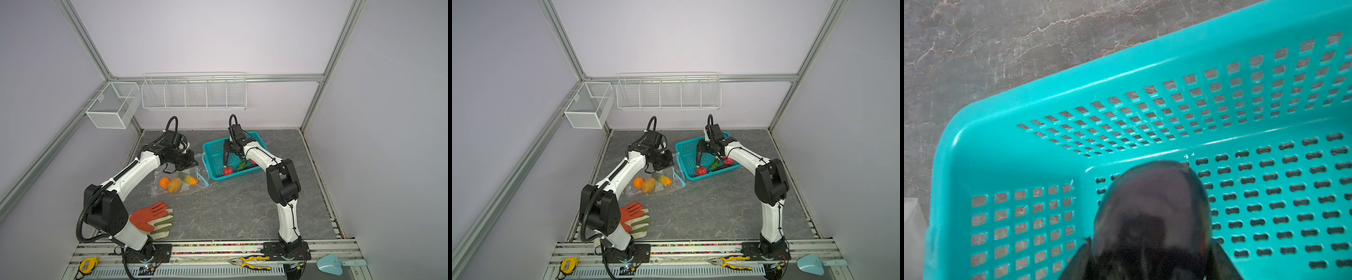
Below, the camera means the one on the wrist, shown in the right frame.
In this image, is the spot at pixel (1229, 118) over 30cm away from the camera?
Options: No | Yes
No
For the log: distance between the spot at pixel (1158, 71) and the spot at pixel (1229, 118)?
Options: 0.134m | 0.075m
0.075m
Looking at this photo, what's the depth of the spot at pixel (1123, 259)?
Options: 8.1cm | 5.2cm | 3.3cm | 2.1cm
8.1cm
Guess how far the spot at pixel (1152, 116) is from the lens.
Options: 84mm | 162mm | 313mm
162mm
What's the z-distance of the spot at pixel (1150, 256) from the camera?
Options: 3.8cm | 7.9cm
7.9cm
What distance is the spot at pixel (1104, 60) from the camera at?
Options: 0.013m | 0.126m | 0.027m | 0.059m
0.126m
